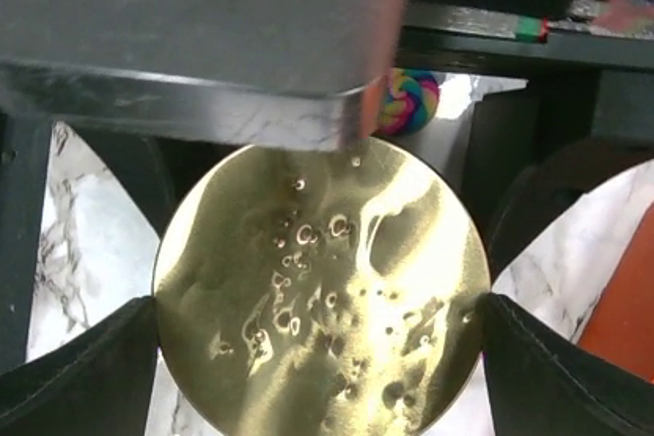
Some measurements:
the lid @ (321, 298) range from camera	147 millimetres
